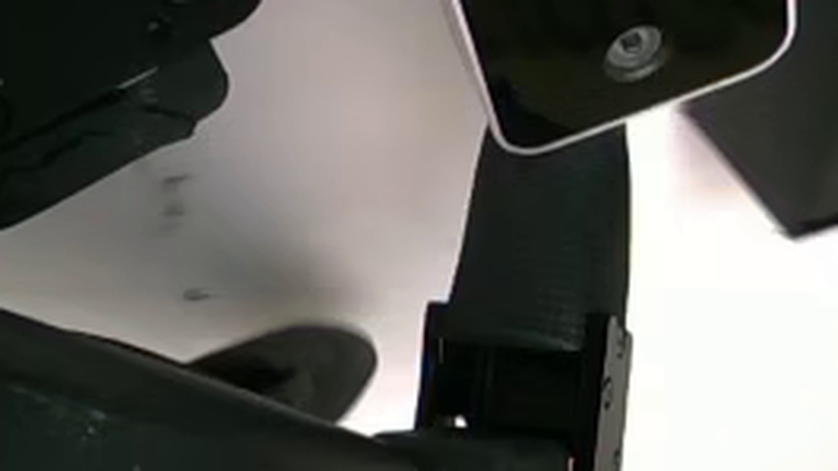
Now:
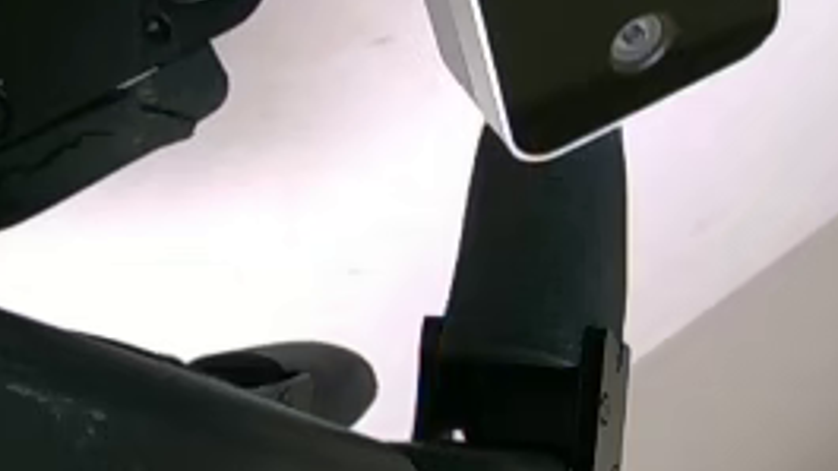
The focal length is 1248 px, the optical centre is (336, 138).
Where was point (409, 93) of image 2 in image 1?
[719, 425]
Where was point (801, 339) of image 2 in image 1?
out of view
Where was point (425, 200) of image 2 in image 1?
out of view
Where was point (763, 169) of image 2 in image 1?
out of view
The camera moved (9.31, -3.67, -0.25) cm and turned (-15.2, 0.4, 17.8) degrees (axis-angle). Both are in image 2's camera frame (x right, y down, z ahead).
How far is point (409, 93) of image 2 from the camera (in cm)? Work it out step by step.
Match in image 1: (719, 425)
Lens distortion: small
Without the rotation = (719, 425) rotated by (15.2, -0.4, -17.8) degrees = (722, -33)
Shift in x = 722 - 409 = 313 px
Pixels from centre = 722 - 336 = 386 px
Depth = (focal length * move right - pixels from centre * move ahead) / shift = (1248 * 9.31 - 386 * (-0.25)) / 313 = (11618.88 - (-96.5)) / 313 = 11715.38 / 313 = 37.4 cm
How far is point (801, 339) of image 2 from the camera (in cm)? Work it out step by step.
Match in image 1: out of view, so can't triangulate
Estimated depth ~ 88.6 cm
